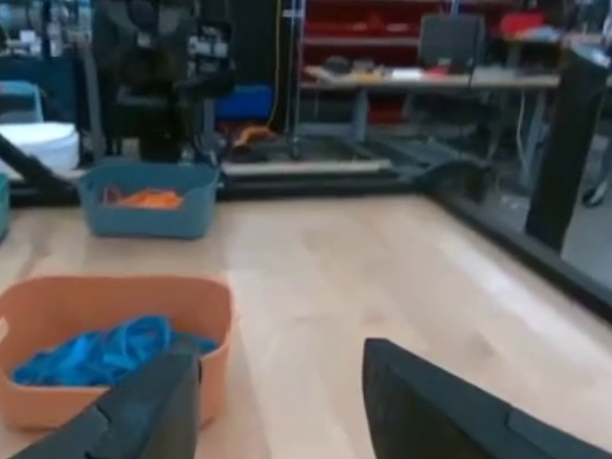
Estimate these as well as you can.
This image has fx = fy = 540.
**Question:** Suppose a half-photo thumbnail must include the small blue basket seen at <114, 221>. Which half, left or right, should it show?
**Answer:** Left

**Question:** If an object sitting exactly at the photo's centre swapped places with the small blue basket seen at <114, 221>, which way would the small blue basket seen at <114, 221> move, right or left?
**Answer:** Right

